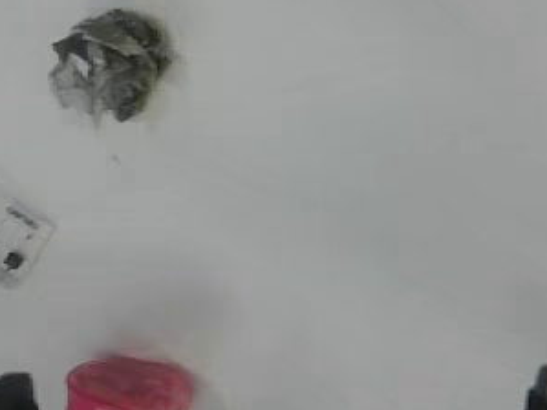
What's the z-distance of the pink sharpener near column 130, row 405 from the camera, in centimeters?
Approximately 28.8 centimeters

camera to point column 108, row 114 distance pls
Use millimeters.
Approximately 306 millimeters

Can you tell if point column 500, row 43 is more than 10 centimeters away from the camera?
Yes

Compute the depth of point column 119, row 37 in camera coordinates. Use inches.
Approximately 11.1 inches

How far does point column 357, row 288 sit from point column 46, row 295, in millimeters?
Approximately 112 millimeters

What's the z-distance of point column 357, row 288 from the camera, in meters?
Approximately 0.301 meters

